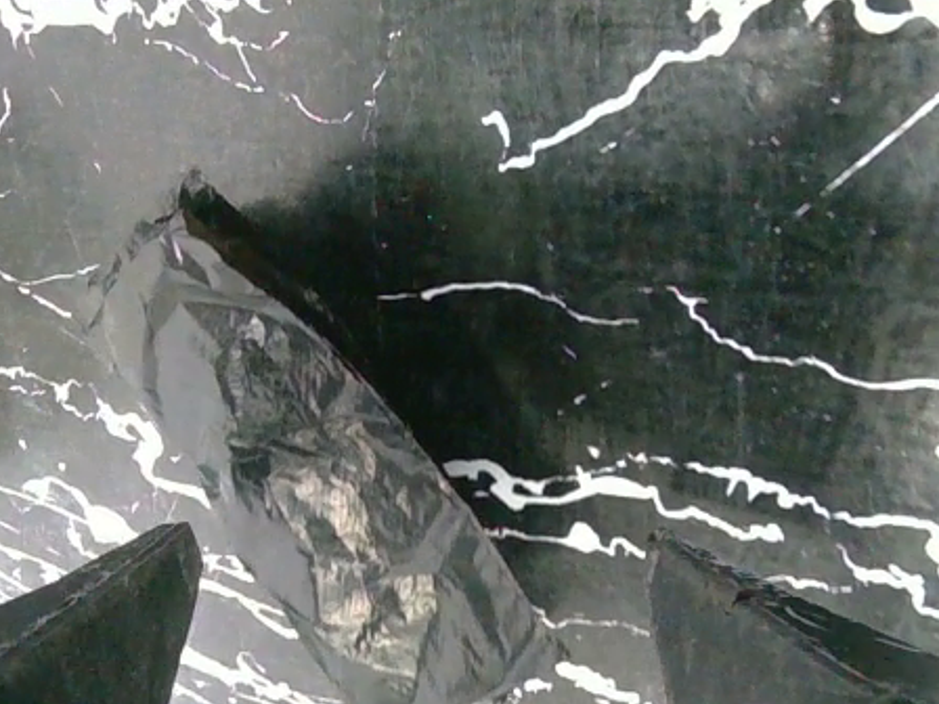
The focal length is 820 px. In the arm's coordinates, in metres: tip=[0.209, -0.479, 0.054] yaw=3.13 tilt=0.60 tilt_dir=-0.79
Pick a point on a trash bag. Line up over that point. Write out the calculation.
Trash bag: at (392, 585)
Going straight down, the gripper lands at: (431, 526)
Gap right in the image ≈ -0.007 m
Gap up in the image ≈ -0.015 m
Image right, in the arm's axes = (cos(yaw), sin(yaw)) = (cos(3.13), sin(3.13)) = (-1.000, 0.012)
Image up, in the arm's axes = (-sin(yaw), cos(yaw)) = (-0.012, -1.000)
Move = gap right * image right + gap up * image up = -0.007 * (-1.000, 0.012) + (-0.015) * (-0.012, -1.000) = (0.007, 0.015) m
Target = tip + move = (0.209, -0.479) + (0.007, 0.015) = (0.216, -0.464) m
Distance to move = sqrt(0.007^2 + 0.015^2) = 0.017 m
Lined up before the move (within 0.02 m)? 0.017 < 0.02, so yes
